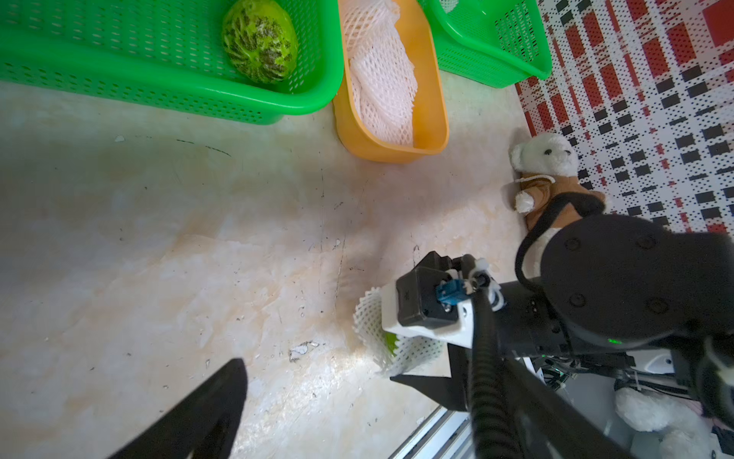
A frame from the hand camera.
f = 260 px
Is the orange tub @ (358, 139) left or right of the gripper, and by how much? Reply in plain English.
The left/right displacement of the orange tub relative to the tool tip is 15 millimetres left.
How much should the hand move up or down, in its own frame, to line up with the orange tub? Reply in plain English.
In the end effector frame, the vertical misalignment between the approach axis and the orange tub is 35 millimetres up.
